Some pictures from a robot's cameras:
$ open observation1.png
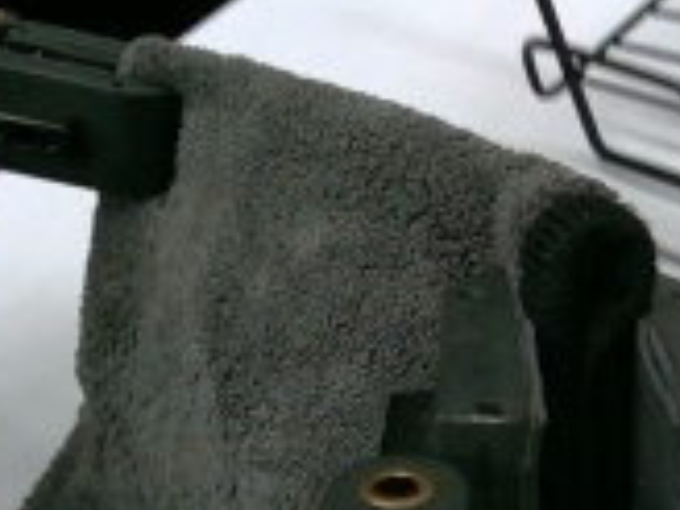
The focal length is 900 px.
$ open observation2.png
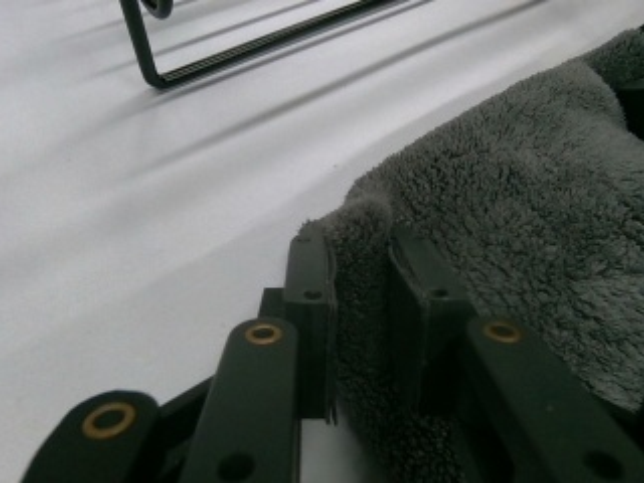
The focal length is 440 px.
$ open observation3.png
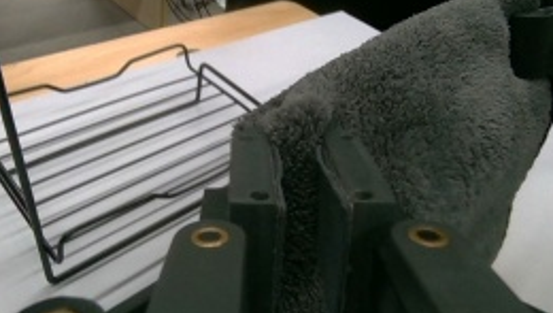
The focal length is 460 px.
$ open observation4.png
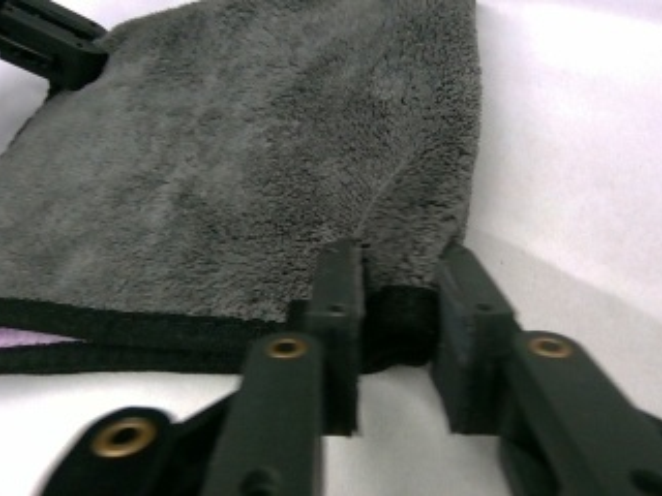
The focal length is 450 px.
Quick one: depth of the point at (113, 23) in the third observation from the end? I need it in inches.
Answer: 5.7
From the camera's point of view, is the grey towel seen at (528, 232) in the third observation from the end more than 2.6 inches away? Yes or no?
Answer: yes
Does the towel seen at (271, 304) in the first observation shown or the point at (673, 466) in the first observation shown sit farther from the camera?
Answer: towel seen at (271, 304) in the first observation shown
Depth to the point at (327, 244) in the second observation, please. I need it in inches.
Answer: 3.6
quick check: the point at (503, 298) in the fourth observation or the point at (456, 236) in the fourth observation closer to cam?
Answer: point at (503, 298) in the fourth observation
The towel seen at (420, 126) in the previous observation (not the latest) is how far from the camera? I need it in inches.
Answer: 5.5
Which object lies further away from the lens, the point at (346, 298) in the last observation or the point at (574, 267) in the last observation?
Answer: point at (574, 267) in the last observation
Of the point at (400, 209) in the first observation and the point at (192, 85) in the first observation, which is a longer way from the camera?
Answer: point at (192, 85) in the first observation
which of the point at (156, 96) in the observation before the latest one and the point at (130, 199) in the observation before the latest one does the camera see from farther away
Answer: point at (156, 96) in the observation before the latest one
